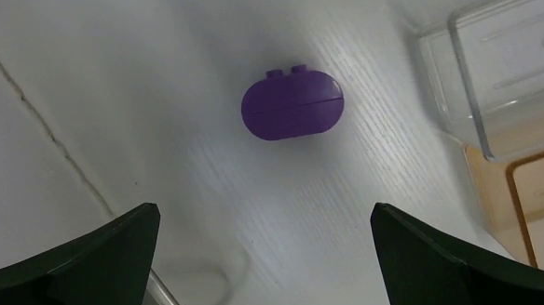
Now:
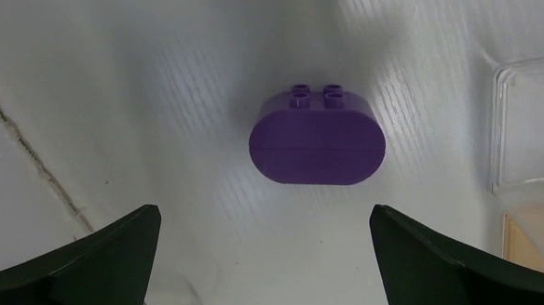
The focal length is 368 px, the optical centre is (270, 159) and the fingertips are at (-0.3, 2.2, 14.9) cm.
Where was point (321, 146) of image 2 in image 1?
[294, 101]
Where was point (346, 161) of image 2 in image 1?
[316, 110]
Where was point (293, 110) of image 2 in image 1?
[269, 79]
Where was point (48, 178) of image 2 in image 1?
[90, 187]
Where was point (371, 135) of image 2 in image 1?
[332, 87]
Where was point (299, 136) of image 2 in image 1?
[277, 97]
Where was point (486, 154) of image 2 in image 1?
[432, 100]
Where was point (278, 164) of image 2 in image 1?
[266, 124]
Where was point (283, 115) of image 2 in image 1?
[262, 84]
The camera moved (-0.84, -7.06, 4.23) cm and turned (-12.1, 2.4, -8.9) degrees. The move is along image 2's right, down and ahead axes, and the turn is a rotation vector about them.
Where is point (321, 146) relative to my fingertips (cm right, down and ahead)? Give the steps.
In image 1: (294, 101)
Lens distortion: small
With the camera's turn undone = (294, 101) rotated by (12.1, -2.4, 8.9) degrees = (295, 21)
Parallax in y = 21 − 146 = -125 px
Pixels from centre = 21 − 159 = -138 px
Depth = (focal length × move down − pixels from centre × move ahead) ÷ parallax = (368 × (-7.06) − (-138) × 4.23) ÷ (-125) = (-2598.08 − (-583.74)) ÷ (-125) = -2014.34 ÷ (-125) = 16.1 cm
Right of the camera = (x − centre x) × depth ÷ focal length = (321 − 270) × 16.1 ÷ 368 = 2.2 cm
Down from the camera = (y − centre y) × depth ÷ focal length = (146 − 159) × 16.1 ÷ 368 = -0.6 cm
From the fingertips = (right, down, depth) − fingertips = (2.2, -0.6, 16.1) − (-0.3, 2.2, 14.9) = (2.5, -2.8, 1.2) cm
Would closing now pinch that exact spot? no
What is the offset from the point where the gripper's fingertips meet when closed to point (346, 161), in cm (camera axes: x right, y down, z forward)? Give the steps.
In image 1: (316, 110)
Lens distortion: small
With the camera's turn undone = (316, 110) rotated by (12.1, -2.4, 8.9) degrees = (316, 35)
Parallax in y = 35 − 161 = -126 px
Pixels from centre = 35 − 159 = -124 px
Depth = (focal length × move down − pixels from centre × move ahead) ÷ parallax = (368 × (-7.06) − (-124) × 4.23) ÷ (-126) = (-2598.08 − (-524.52)) ÷ (-126) = -2073.56 ÷ (-126) = 16.5 cm
Right of the camera = (x − centre x) × depth ÷ focal length = (346 − 270) × 16.5 ÷ 368 = 3.4 cm
Down from the camera = (y − centre y) × depth ÷ focal length = (161 − 159) × 16.5 ÷ 368 = 0.1 cm
From the fingertips = (right, down, depth) − fingertips = (3.4, 0.1, 16.5) − (-0.3, 2.2, 14.9) = (3.7, -2.1, 1.6) cm
Would closing now pinch that exact spot? no
